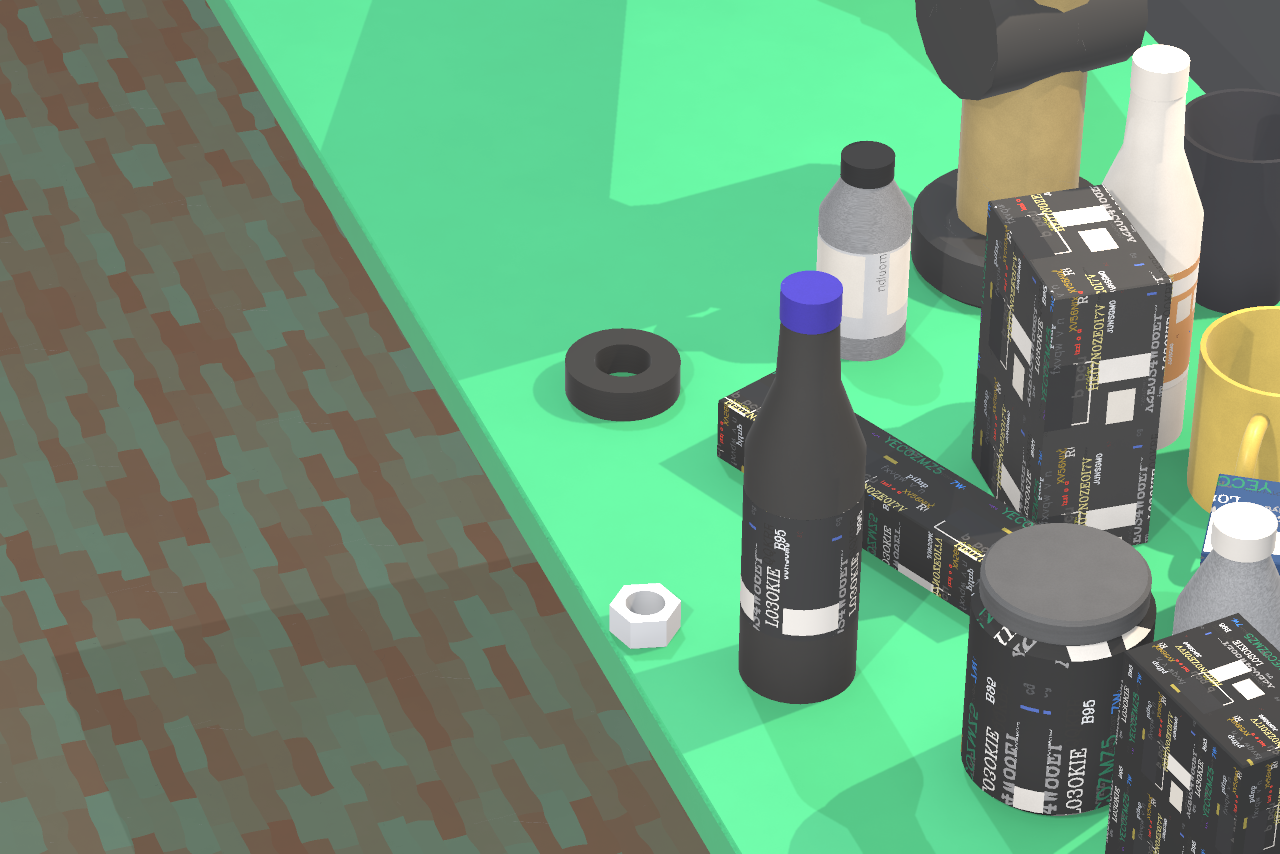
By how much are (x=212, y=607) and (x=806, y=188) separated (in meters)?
1.16

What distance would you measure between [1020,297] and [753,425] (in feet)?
0.63

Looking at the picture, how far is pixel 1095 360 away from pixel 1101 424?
0.137ft

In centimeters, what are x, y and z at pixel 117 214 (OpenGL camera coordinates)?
(-50.1, 20.4, -405.8)

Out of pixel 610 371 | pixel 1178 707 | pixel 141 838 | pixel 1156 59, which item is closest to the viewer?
pixel 1178 707

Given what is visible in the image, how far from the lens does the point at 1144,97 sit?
2.20 meters

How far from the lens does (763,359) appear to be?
93.90 inches

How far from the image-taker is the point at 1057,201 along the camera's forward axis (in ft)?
7.25

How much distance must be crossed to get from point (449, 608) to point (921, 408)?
126.0 centimetres

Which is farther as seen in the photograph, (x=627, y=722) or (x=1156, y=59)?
(x=627, y=722)

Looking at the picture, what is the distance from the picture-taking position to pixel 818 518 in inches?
81.32

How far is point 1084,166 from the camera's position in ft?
8.39

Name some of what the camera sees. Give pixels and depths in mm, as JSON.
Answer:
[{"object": "bottle", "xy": [867, 251], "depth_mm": 2342}, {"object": "nut", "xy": [645, 615], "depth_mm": 2162}]

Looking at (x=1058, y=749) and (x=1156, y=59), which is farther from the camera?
(x=1156, y=59)

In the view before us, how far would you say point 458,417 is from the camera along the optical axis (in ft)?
7.78

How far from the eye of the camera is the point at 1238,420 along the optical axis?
222.3 centimetres

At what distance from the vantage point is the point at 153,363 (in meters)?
3.85

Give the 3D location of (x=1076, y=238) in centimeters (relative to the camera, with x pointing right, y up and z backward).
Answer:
(22.5, 9.7, -218.2)
